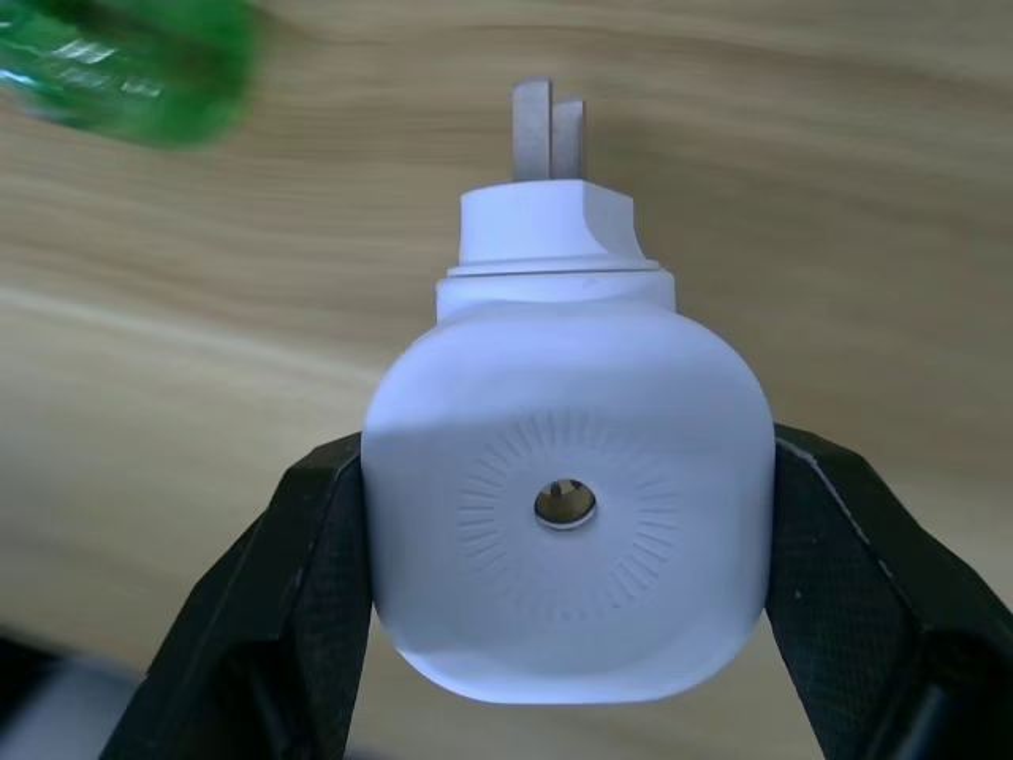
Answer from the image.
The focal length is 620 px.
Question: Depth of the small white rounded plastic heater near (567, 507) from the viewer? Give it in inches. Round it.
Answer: 3 in

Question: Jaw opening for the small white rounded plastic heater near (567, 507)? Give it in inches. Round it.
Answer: 2 in

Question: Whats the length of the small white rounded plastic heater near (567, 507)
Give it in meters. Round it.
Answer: 0.09 m

